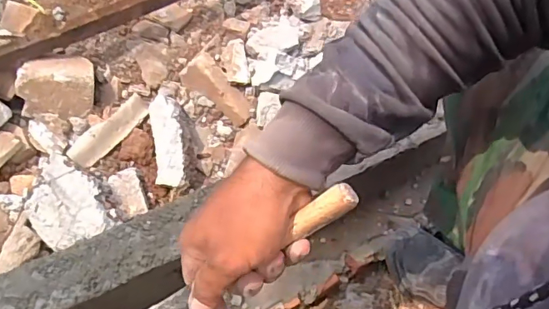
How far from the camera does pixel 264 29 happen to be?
104.0cm

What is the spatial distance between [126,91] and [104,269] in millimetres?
469

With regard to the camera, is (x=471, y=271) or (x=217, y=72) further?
(x=217, y=72)

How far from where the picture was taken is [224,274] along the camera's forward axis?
347 millimetres

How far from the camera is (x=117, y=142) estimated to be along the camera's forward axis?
0.898m

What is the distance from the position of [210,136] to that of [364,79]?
629mm

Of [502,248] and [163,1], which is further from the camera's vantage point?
[163,1]

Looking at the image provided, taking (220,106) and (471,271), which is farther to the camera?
(220,106)

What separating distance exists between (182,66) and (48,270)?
53.9 cm

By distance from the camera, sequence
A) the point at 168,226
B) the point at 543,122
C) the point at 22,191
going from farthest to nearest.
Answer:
1. the point at 22,191
2. the point at 168,226
3. the point at 543,122

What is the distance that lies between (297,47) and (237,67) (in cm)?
14.4

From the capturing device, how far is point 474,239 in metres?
0.528

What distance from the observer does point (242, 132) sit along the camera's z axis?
950 millimetres

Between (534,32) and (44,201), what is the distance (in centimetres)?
73.3

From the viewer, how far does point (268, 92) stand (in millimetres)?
953

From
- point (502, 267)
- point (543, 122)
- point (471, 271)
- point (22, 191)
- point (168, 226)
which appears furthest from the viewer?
point (22, 191)

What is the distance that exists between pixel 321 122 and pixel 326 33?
785 mm

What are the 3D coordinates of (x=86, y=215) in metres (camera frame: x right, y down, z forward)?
(-0.315, 0.102, 0.770)

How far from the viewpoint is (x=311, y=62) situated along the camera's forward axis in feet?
3.409

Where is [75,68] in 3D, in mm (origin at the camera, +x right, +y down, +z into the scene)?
(-373, -160, 869)

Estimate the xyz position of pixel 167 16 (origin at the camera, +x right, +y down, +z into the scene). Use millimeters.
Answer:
(-235, -299, 1027)

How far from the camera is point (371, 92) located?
0.339 m

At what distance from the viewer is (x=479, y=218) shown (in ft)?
1.733
